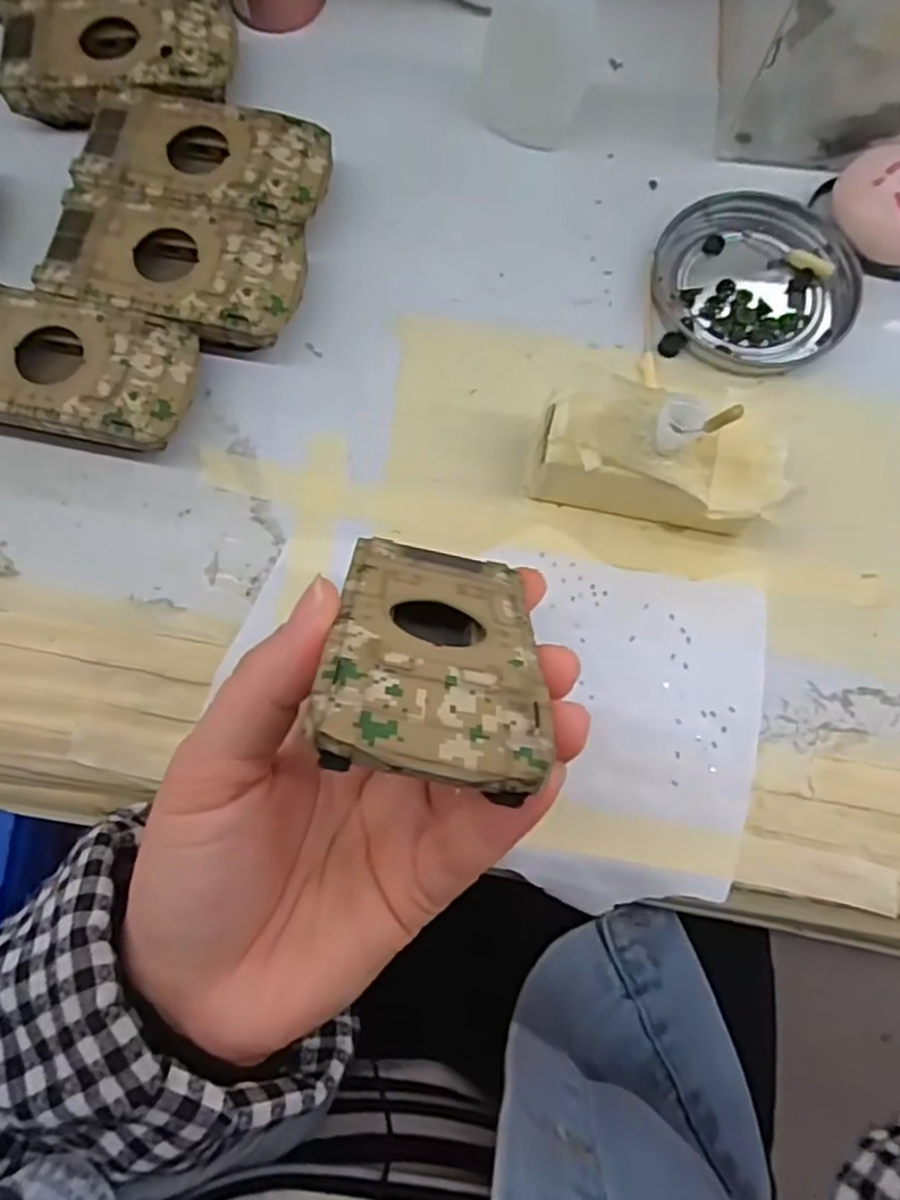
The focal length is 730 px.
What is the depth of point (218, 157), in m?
0.285
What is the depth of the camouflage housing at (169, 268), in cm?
28.6
